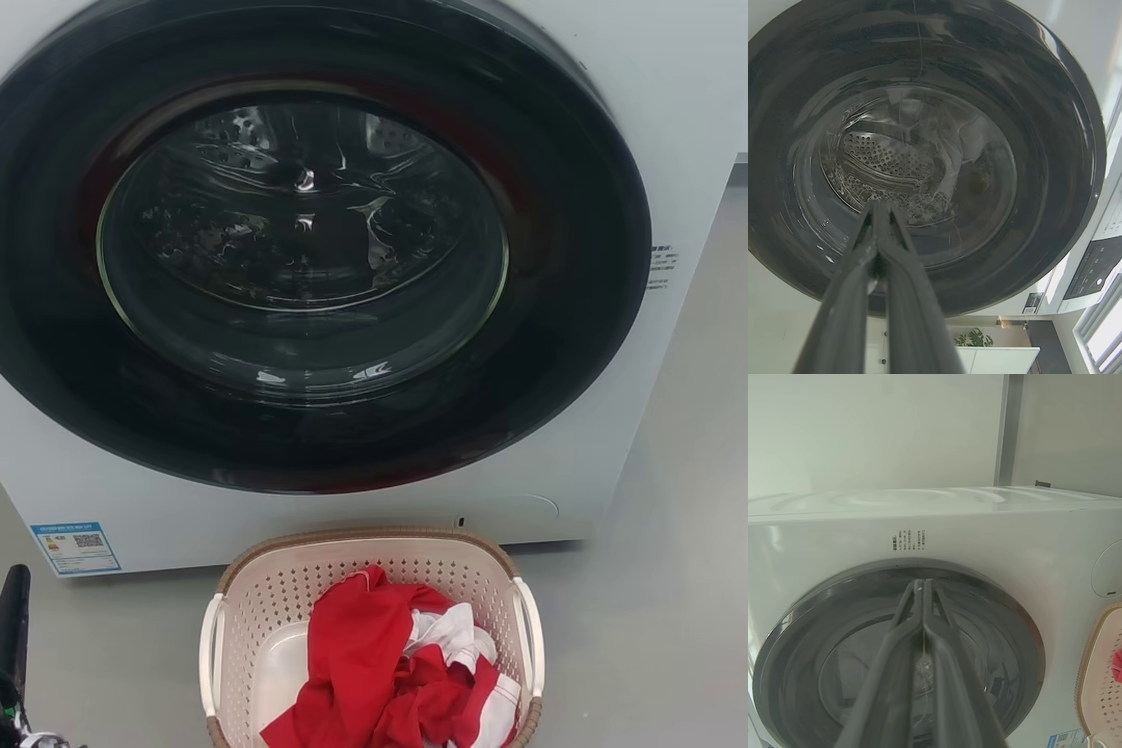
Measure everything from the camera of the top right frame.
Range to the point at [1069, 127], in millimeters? Depth: 304 mm.
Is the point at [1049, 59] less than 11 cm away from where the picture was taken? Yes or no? No.
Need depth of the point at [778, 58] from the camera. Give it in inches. It's about 9.6 in away.
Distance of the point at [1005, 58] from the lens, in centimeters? Close to 27.2 cm.
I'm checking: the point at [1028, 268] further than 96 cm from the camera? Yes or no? No.
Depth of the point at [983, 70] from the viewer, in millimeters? 276 mm or so.
